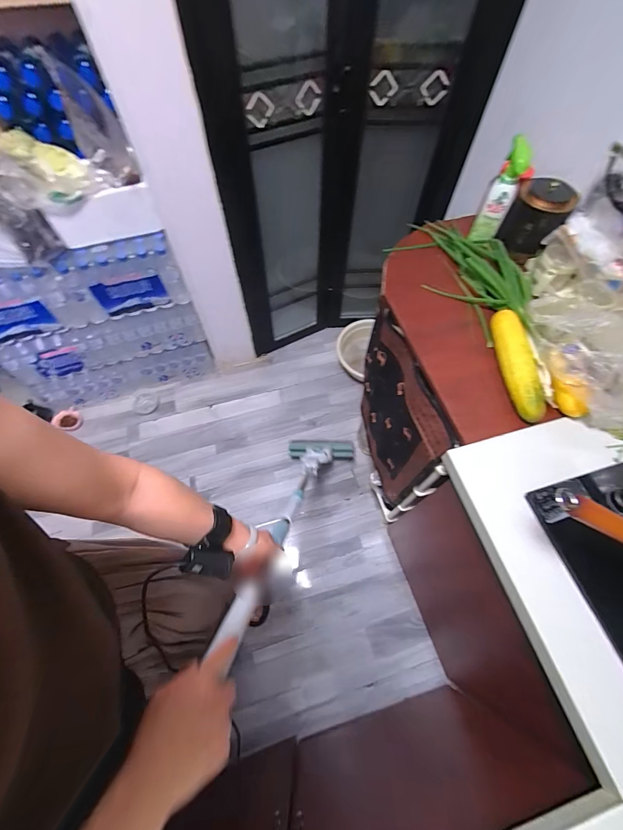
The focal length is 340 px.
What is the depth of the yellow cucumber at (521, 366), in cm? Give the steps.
Edge pixels: (501, 309), (535, 423)
Actual span ≈ 24.9 cm
Apparent span = √((535 − 501)² + (423 − 309)²) = 119 px
Depth = focal length × actual span ÷ apparent span = 340 × 24.9 ÷ 119 = 71.1 cm
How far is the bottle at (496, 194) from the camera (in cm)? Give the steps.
Edge pixels: (525, 137), (473, 241)
Actual span ≈ 28.6 cm
Apparent span = √((525 − 473)² + (241 − 137)²) = 116 px
Depth = focal length × actual span ÷ apparent span = 340 × 28.6 ÷ 116 = 83.8 cm
